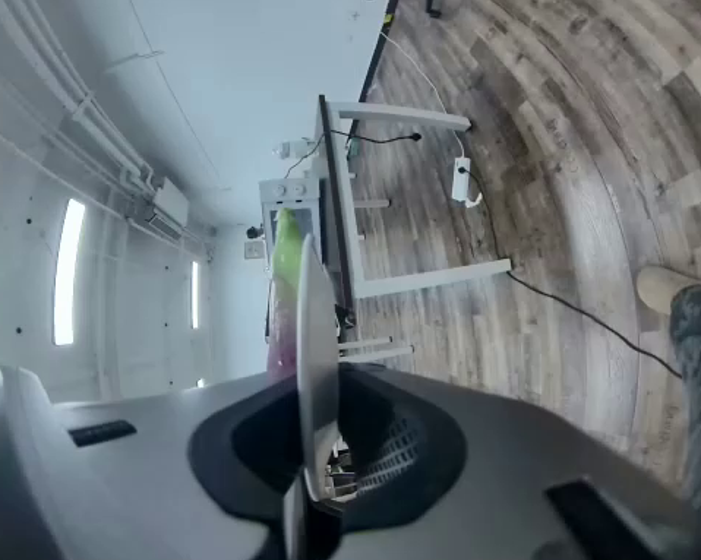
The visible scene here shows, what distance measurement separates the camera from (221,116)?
1846 millimetres

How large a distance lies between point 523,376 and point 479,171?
38.63 inches

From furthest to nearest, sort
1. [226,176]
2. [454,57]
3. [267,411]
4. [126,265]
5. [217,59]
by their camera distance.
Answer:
[226,176]
[126,265]
[217,59]
[454,57]
[267,411]

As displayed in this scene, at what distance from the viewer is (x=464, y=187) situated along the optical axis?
3.400 ft

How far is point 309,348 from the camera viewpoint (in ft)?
0.30

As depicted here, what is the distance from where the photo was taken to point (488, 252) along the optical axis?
995 millimetres

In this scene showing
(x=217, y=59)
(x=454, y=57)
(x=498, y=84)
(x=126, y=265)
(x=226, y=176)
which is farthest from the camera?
(x=226, y=176)

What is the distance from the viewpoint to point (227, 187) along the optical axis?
333.2 cm

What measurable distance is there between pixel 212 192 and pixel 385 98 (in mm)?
3348

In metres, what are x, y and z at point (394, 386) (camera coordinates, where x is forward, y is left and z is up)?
(0.086, -0.018, -0.043)

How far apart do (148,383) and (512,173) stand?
186.80 inches

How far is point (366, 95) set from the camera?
6.459ft

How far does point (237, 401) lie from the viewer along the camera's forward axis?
6.6 centimetres

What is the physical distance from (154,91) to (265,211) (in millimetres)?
2297

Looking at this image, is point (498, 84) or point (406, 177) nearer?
point (498, 84)

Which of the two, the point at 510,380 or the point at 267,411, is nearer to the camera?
the point at 267,411

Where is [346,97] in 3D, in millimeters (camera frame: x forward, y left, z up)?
(1943, 15, 2005)

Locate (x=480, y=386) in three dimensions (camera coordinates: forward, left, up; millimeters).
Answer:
(1116, -727, -610)

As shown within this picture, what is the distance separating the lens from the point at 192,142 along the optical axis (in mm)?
2108

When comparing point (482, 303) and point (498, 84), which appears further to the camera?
point (482, 303)

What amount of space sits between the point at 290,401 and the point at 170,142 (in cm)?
347.9

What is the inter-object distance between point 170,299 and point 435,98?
4779 mm

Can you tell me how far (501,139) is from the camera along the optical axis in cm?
75.8
